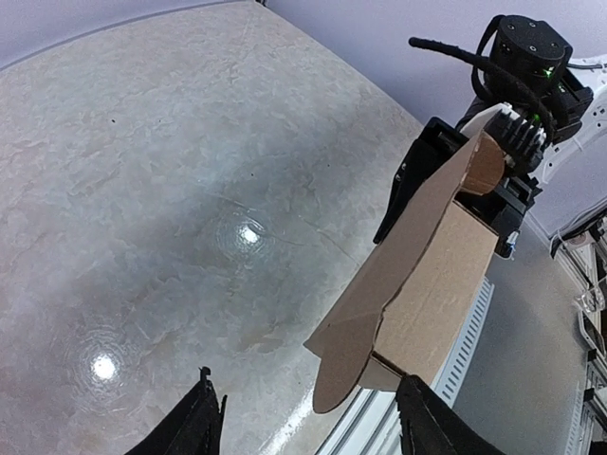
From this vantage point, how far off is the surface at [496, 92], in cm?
23.3 centimeters
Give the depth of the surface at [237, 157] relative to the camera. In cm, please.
43.7 centimeters
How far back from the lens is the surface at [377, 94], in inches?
27.0 inches
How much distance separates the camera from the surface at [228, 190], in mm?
406 millimeters
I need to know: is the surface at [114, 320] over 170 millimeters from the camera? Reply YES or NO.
YES
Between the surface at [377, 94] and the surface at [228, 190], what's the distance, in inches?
17.8 inches
